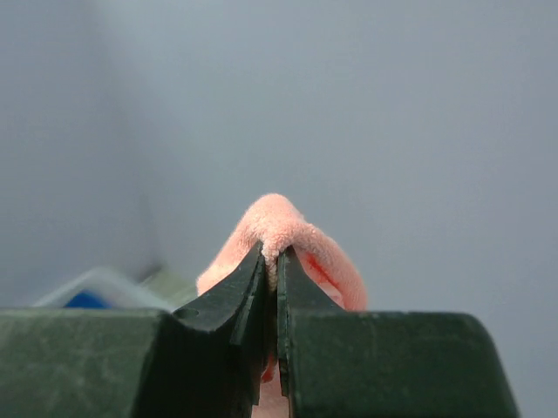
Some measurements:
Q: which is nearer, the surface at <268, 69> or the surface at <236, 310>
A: The surface at <236, 310>.
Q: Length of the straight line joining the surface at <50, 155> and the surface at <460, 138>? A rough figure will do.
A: Approx. 767 millimeters.
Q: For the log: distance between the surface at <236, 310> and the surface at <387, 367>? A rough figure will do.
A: Approx. 51 millimeters.
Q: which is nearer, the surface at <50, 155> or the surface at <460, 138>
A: The surface at <460, 138>.
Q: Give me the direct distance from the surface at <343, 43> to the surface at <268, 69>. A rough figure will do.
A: Approx. 130 millimeters.
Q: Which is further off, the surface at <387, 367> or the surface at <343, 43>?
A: The surface at <343, 43>.
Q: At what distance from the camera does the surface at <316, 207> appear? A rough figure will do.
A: Approx. 588 millimeters.
